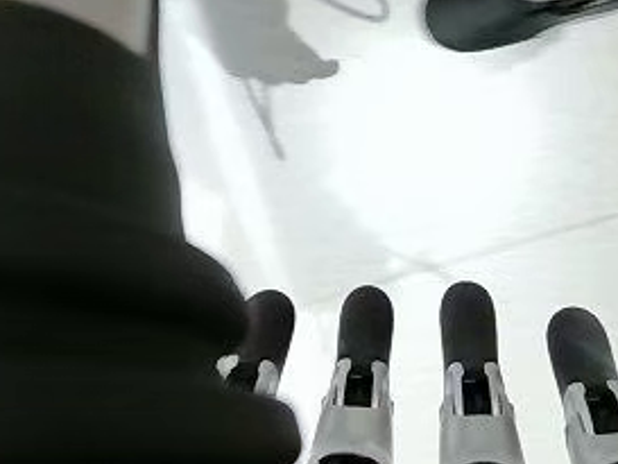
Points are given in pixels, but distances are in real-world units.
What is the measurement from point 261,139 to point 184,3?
0.130 meters

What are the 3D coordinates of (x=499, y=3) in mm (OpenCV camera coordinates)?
(150, -181, 533)

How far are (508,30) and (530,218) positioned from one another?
0.179 m

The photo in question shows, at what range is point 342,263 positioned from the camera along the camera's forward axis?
0.645 m

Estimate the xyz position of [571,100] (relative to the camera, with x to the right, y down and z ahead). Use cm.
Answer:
(23.8, -11.9, 61.1)

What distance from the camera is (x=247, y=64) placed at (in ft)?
1.992

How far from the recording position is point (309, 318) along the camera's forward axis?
0.656m

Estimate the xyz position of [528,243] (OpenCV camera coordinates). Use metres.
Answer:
(0.204, 0.010, 0.640)

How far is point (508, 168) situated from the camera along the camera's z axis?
625mm

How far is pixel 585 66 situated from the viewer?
604 mm

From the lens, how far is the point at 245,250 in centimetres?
64.3

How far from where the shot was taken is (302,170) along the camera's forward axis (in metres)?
0.627

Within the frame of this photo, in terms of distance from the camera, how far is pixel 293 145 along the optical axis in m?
0.622

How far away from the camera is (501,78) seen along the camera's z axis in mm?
607

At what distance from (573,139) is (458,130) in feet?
0.354
